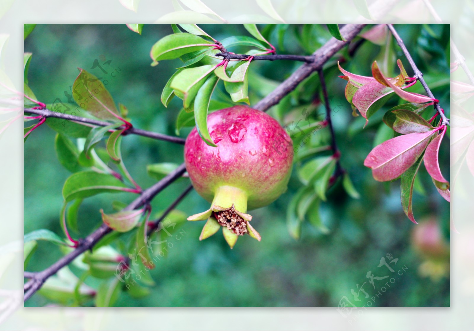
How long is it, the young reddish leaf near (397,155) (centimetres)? Approximately 4.1 cm.
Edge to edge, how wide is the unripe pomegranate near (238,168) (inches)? It's about 2.3 in across.
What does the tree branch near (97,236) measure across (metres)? About 0.006 m across.
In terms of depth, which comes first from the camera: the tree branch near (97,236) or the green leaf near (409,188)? The nearer one is the green leaf.
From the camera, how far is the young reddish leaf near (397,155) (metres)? The camera is 0.282 m from the young reddish leaf near (397,155).
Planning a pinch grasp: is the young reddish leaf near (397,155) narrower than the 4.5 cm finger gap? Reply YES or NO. YES
